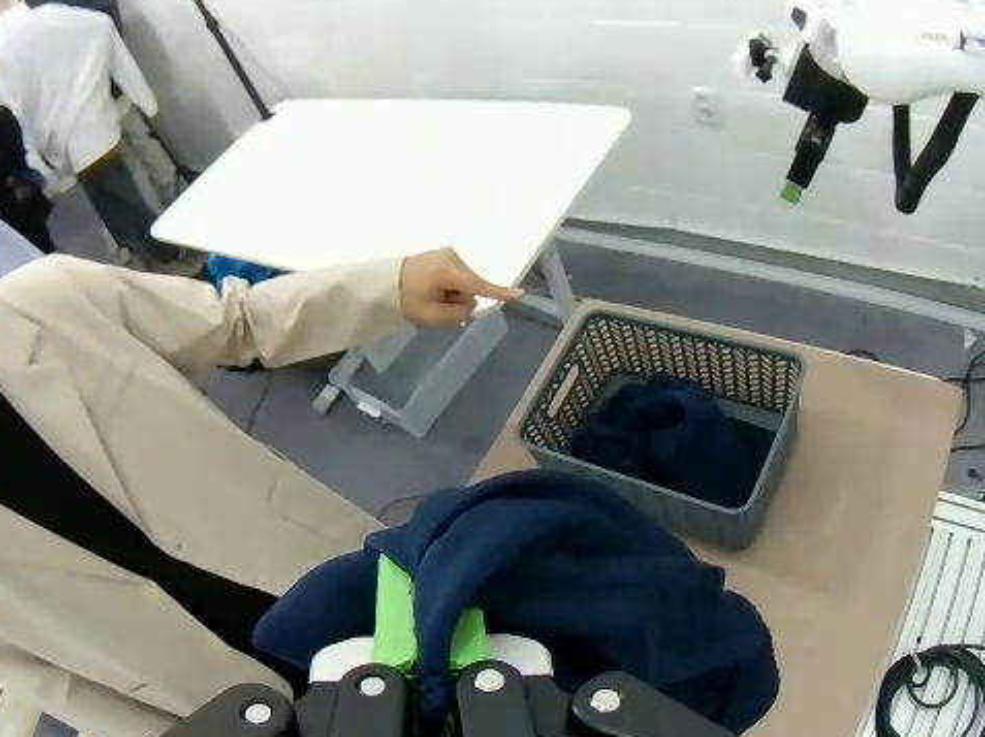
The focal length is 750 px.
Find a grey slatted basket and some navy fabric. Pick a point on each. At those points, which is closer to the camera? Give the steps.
Grey slatted basket: at (612, 349), depth ≈ 100.9 cm
Navy fabric: at (659, 432), depth ≈ 84.7 cm
Comparison: 84.7 < 100.9
Answer: navy fabric
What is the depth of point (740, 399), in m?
0.94
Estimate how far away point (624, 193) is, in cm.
223.3
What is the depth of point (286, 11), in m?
2.26
